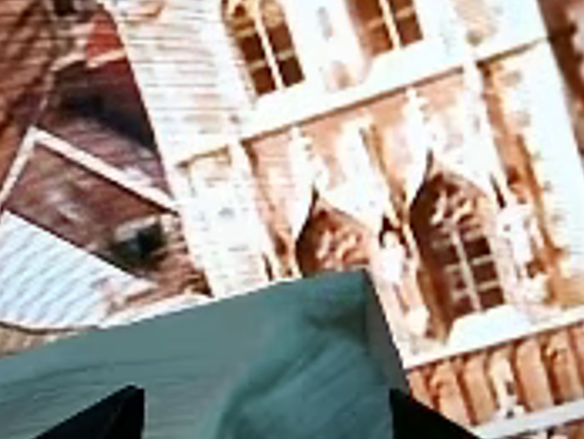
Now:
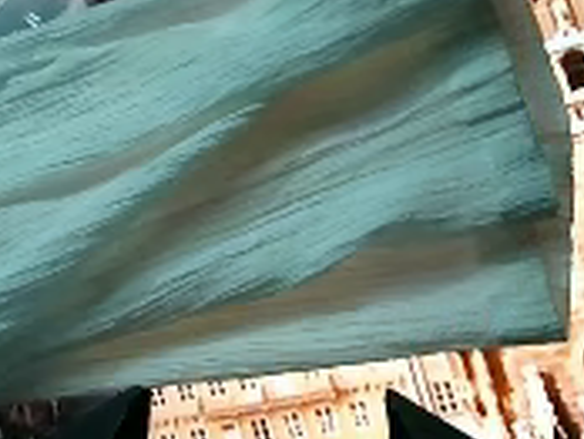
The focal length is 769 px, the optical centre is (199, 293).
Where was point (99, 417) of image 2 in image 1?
on the gripper
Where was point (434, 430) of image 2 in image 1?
on the gripper
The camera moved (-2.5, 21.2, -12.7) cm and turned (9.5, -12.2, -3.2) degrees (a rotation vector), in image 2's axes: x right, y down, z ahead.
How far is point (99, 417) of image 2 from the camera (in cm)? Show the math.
In image 1: it moves with the camera, so can't triangulate
Depth by eye ≈ 14.6 cm
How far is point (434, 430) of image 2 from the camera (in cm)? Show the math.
In image 1: it moves with the camera, so can't triangulate
Depth by eye ≈ 14.0 cm
